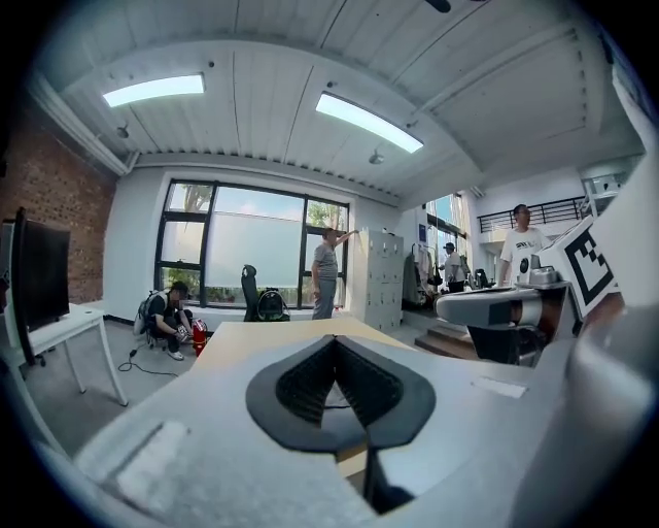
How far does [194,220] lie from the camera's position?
79.88 inches

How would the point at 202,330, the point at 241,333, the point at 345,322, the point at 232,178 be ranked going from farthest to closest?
the point at 232,178 > the point at 202,330 > the point at 345,322 > the point at 241,333

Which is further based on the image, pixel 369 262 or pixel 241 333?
pixel 369 262

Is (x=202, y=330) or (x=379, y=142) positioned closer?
(x=202, y=330)

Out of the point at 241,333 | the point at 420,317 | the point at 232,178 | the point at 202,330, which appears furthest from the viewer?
the point at 420,317

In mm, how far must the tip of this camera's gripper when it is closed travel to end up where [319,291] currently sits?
2046

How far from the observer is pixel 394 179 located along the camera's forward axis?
258.7 cm

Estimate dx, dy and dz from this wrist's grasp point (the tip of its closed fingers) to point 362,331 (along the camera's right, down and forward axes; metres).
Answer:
(0.198, 0.412, 0.843)

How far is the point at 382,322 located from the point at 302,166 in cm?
299.7

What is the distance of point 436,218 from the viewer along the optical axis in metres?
4.315

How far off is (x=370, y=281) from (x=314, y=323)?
1.547m

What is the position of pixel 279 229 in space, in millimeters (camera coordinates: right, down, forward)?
(-918, -550, 2648)

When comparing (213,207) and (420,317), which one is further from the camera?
(420,317)

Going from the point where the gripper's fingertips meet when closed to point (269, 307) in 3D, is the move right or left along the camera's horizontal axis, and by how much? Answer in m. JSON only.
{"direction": "left", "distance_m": 0.743}

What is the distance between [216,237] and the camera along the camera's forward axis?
222.7 centimetres

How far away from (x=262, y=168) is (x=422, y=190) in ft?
9.680

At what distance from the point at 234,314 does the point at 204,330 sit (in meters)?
0.653

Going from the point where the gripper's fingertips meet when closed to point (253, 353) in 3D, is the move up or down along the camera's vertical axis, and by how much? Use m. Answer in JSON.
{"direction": "down", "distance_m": 0.362}

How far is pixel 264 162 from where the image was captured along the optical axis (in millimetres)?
2134

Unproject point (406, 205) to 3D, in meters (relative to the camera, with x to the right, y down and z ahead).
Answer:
(1.638, -1.200, 3.112)

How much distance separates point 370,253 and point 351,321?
58.59 inches

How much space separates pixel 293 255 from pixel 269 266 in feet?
1.560

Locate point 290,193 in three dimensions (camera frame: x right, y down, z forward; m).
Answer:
(-0.751, -1.245, 2.702)

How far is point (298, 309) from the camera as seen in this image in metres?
2.664

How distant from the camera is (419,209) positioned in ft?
12.135

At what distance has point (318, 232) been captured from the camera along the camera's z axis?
289.8 centimetres

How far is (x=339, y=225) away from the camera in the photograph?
3.106 m
